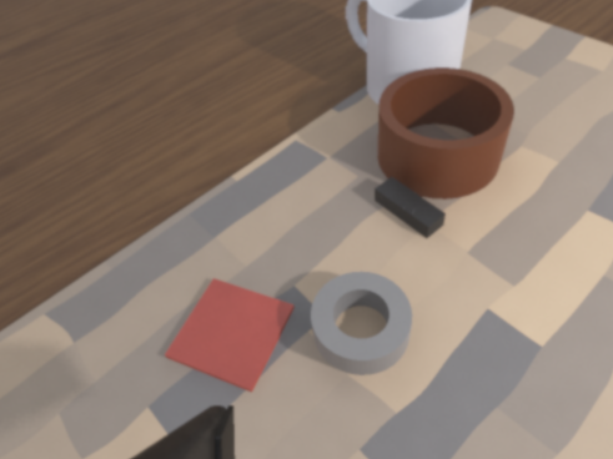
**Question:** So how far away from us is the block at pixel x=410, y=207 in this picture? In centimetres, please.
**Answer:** I'd estimate 34 centimetres.

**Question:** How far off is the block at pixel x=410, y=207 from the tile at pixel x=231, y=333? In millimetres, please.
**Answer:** Close to 145 millimetres.

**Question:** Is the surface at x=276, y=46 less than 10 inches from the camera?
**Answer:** no

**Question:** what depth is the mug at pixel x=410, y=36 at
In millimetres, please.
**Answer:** Close to 375 millimetres.

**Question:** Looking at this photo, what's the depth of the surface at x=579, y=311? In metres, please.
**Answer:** It's roughly 0.30 metres from the lens.

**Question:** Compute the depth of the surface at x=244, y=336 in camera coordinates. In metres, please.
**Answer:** 0.30 metres.

